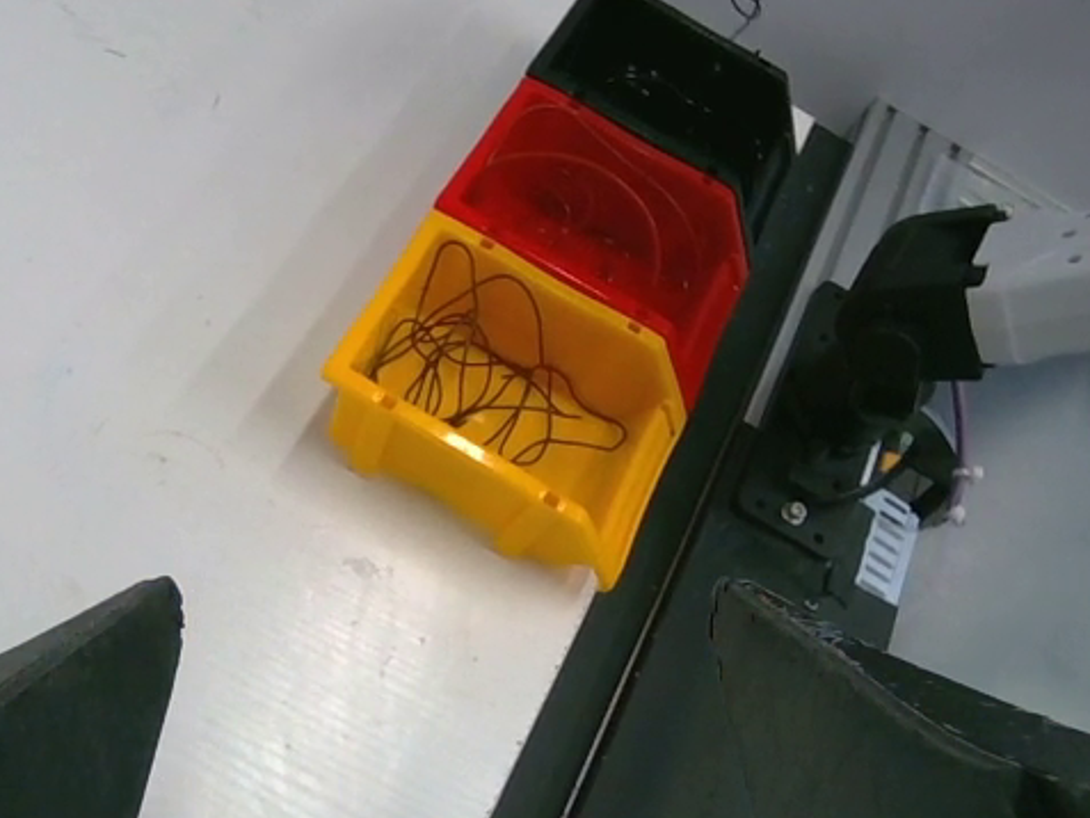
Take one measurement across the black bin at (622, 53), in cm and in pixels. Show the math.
True size ≈ 17.5 cm
Opposite edges: (572, 12), (786, 168)
Size in the image = sqrt((786 - 572)^2 + (168 - 12)^2) = 265 px
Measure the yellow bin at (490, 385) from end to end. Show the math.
True size ≈ 18.1 cm
Opposite edges: (360, 318), (652, 485)
Size in the image = sqrt((652 - 360)^2 + (485 - 318)^2) = 336 px
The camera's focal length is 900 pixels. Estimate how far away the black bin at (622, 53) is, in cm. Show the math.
Distance from the camera = focal length * true size / size in the image = 900 * 17.5 / 265 = 59.4 cm
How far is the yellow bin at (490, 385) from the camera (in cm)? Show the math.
Distance from the camera = focal length * true size / size in the image = 900 * 18.1 / 336 = 48.5 cm
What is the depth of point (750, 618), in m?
0.13
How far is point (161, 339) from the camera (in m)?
0.49
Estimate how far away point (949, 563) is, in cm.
55.4
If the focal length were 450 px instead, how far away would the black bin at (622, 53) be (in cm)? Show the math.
Distance from the camera = focal length * true size / size in the image = 450 * 17.5 / 265 = 29.7 cm
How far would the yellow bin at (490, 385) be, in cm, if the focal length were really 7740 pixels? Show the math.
Distance from the camera = focal length * true size / size in the image = 7740 * 18.1 / 336 = 416.9 cm
